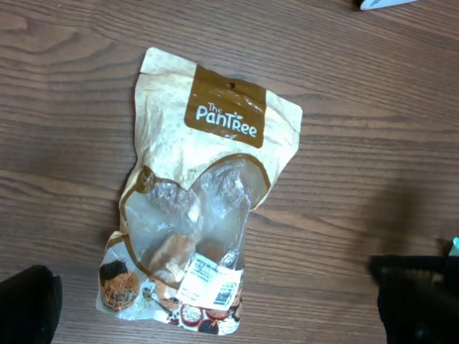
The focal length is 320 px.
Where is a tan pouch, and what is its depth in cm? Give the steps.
Pixel: (218, 127)
Opposite edges: (175, 324), (224, 77)
Size in the image = sqrt((224 - 175)^2 + (324 - 77)^2) = 252 px
Actual size: about 21.5 cm
Distance from the camera = focal length * actual size / size in the image = 320 * 21.5 / 252 = 27.3 cm
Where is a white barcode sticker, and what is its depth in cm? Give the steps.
Pixel: (209, 286)
Opposite edges: (185, 276), (234, 294)
Size in the image = sqrt((234 - 185)^2 + (294 - 276)^2) = 52 px
Actual size: about 4.4 cm
Distance from the camera = focal length * actual size / size in the image = 320 * 4.4 / 52 = 27.1 cm
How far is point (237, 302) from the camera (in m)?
0.280
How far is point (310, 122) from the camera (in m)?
0.318
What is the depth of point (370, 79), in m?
0.331
